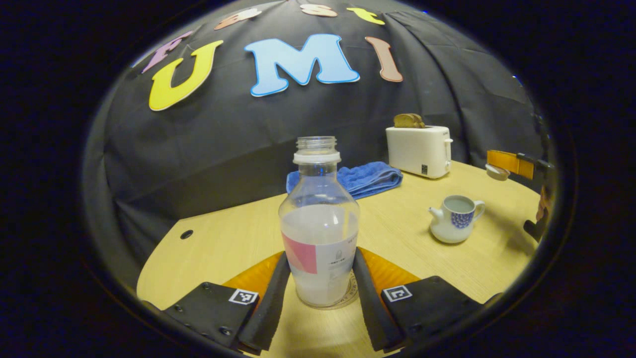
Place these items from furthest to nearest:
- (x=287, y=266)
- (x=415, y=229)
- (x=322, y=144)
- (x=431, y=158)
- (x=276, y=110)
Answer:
(x=276, y=110) → (x=431, y=158) → (x=415, y=229) → (x=287, y=266) → (x=322, y=144)

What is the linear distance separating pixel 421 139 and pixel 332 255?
467 millimetres

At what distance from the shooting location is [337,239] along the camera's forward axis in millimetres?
93

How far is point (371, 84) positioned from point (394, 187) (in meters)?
0.45

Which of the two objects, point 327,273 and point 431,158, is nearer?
point 327,273

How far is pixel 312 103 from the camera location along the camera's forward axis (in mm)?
466

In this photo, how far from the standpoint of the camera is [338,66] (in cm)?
43.1

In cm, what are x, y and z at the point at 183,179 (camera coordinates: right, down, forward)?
(-50.6, -1.3, 44.4)

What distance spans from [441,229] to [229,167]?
58.6 cm

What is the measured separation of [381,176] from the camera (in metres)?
0.41

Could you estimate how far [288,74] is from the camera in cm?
41.2

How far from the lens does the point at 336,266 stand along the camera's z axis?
10.0cm

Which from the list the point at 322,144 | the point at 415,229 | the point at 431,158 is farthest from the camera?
the point at 431,158

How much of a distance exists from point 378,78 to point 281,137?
18.69 inches

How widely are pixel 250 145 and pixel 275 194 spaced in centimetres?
20.4

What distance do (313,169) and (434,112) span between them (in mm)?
836

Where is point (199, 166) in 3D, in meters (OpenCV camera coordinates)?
(-0.413, -0.062, 0.448)

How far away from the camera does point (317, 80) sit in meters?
0.44

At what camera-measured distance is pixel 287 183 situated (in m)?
0.47

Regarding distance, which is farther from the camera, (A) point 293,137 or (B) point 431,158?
(A) point 293,137

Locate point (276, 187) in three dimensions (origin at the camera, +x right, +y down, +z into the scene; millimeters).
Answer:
(-137, 21, 532)

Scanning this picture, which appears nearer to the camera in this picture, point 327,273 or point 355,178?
point 327,273

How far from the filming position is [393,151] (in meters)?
0.53
